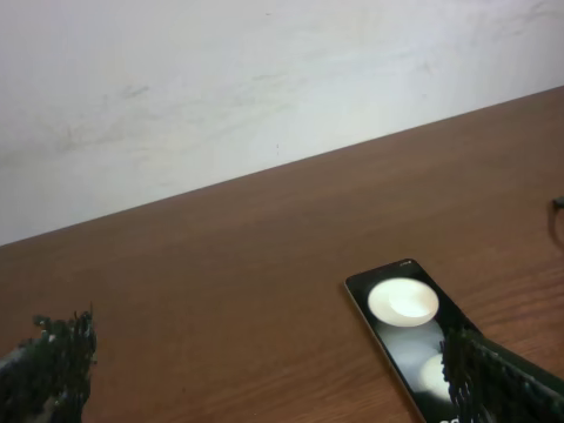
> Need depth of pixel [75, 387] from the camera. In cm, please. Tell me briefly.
Along the camera's viewing axis, pixel [75, 387] is 9.1 centimeters out.
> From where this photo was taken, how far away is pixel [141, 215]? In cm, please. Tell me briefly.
Pixel [141, 215] has a depth from the camera of 58.3 centimeters.
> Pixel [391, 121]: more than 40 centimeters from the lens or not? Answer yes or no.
yes
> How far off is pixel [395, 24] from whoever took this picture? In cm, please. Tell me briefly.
In this image, the depth of pixel [395, 24] is roughly 58.1 centimeters.
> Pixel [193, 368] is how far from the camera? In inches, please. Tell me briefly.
Pixel [193, 368] has a depth from the camera of 12.3 inches.
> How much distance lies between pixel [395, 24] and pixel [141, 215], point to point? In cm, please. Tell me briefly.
Between pixel [395, 24] and pixel [141, 215], the distance is 48.6 centimeters.
